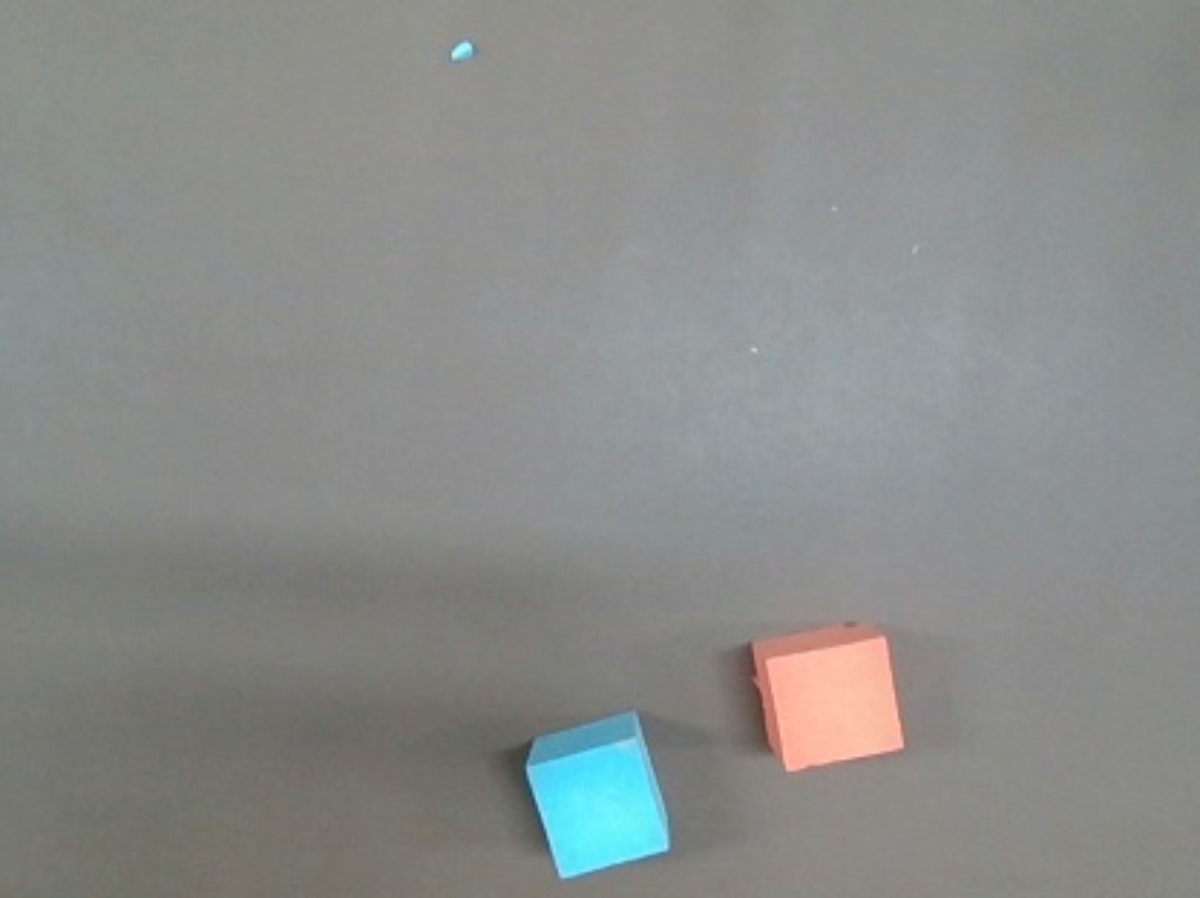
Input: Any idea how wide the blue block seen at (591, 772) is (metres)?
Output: 0.060 metres.
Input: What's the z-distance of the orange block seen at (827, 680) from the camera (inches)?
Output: 21.9 inches.
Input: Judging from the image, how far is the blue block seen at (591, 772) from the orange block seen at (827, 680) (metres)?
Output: 0.127 metres.
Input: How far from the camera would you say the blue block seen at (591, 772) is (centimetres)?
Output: 56.2 centimetres.
